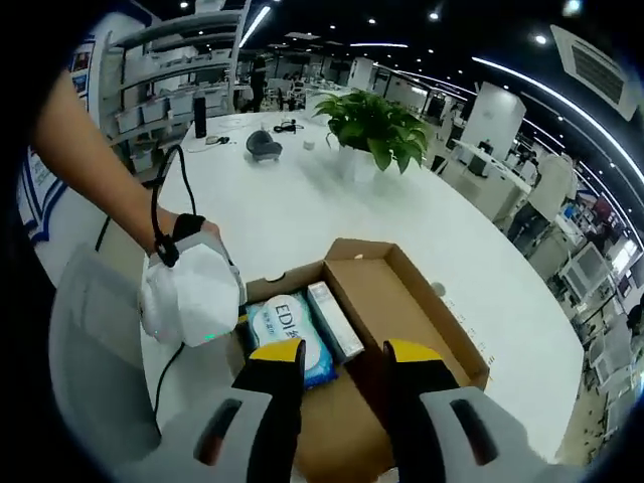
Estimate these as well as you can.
### i need the depth for the potted plant seen at (377, 126)
528 millimeters.

### distance camera the spot at (374, 198)
641 millimeters.

### Order the pack seen at (287, 327) and the spot at (173, 132) by distance to the camera: which is closest?
The pack seen at (287, 327).

### Please report the distance between the lens and the spot at (462, 360).
271 millimeters.

### Less than 360 millimeters from the camera: is that where the spot at (197, 349) is?
Yes.

